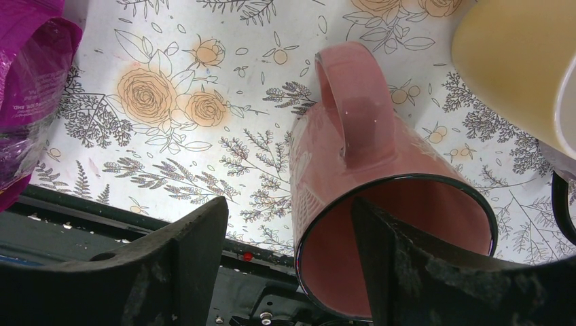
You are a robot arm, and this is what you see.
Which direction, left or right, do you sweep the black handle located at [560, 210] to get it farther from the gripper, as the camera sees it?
right

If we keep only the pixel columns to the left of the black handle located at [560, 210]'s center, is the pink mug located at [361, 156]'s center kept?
yes

